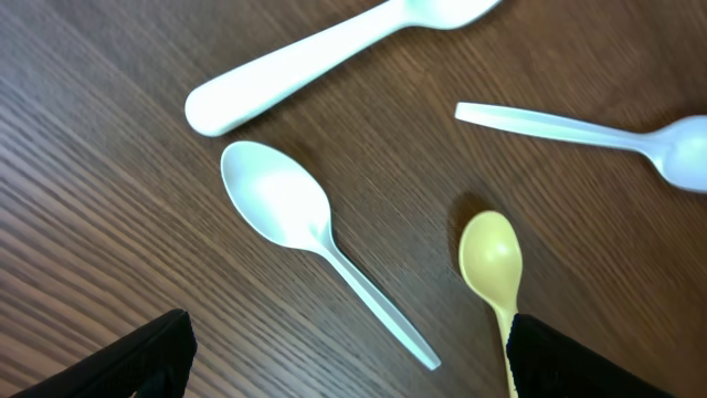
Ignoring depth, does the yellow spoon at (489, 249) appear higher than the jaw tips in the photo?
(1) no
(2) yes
(2)
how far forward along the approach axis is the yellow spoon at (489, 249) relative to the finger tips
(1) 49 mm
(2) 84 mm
(2)
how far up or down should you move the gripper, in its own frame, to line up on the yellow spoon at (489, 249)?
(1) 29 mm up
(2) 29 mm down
(2)
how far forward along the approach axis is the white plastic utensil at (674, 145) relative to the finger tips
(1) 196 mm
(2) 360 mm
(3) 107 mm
(3)
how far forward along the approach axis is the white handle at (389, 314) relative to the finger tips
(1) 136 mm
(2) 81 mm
(2)
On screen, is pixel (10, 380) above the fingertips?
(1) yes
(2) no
(2)
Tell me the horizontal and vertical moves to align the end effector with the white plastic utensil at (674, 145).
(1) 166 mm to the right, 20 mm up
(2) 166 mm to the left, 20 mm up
(1)
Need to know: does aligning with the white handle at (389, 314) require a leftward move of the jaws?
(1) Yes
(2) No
(2)
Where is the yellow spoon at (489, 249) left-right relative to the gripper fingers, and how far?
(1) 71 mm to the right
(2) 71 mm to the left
(1)
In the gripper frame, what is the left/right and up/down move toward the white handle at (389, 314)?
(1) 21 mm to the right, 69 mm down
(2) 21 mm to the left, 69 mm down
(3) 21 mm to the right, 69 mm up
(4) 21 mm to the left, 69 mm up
(1)
